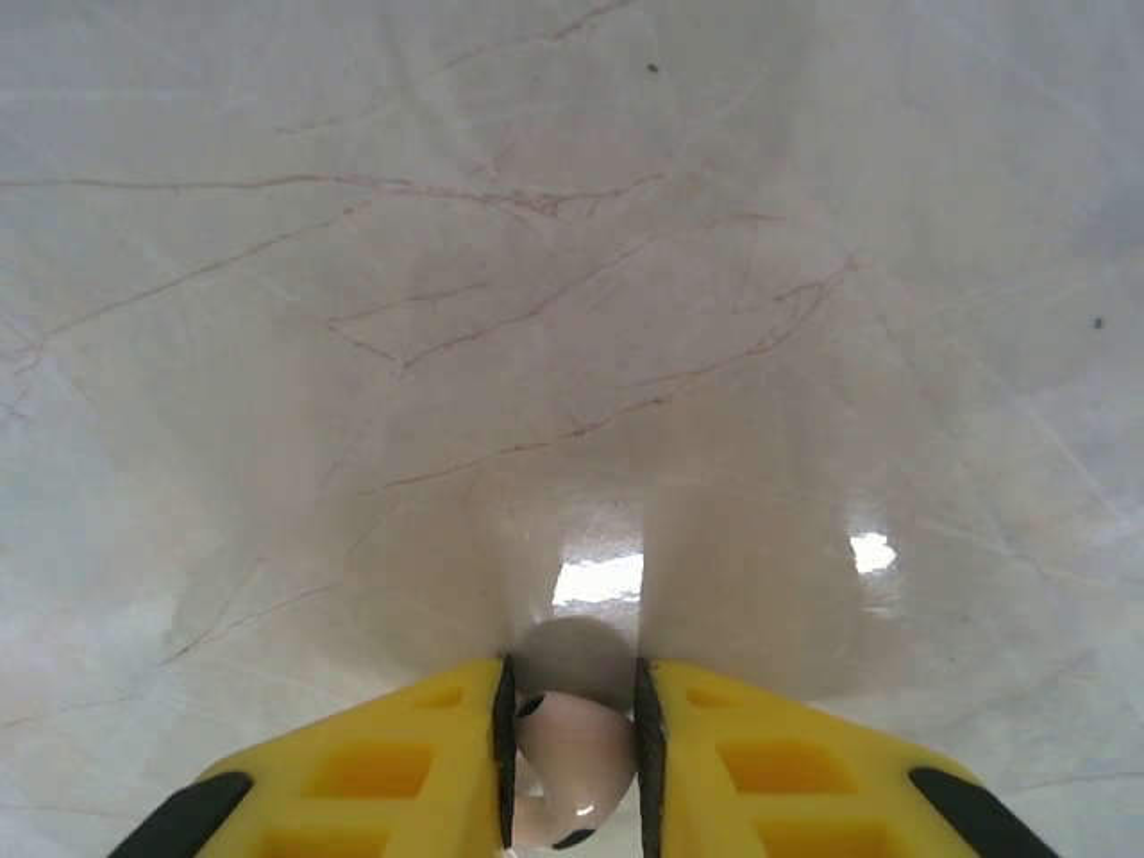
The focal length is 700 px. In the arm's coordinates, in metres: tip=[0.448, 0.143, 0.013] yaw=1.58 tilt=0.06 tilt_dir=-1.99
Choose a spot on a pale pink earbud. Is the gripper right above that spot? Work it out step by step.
Pale pink earbud: at (581, 751)
Going straight down, the gripper lands at: (574, 696)
Error right in the image ≈ 0.001 m
Error up in the image ≈ 0.000 m
Image right, in the arm's axes = (cos(yaw), sin(yaw)) = (cos(1.58), sin(1.58)) = (-0.009, 1.000)
Image up, in the arm's axes = (-sin(yaw), cos(yaw)) = (-1.000, -0.009)
Move = error right × image right + error up × image up = 0.001 × (-0.009, 1.000) + 0.000 × (-1.000, -0.009) = (0.000, 0.001) m
New position = tip + move = (0.448, 0.143) + (0.000, 0.001) = (0.448, 0.144) m
Distance to move = √(0.000² + 0.001²) = 0.001 m
Lined up (within 0.02 m)? 0.001 < 0.02, so yes
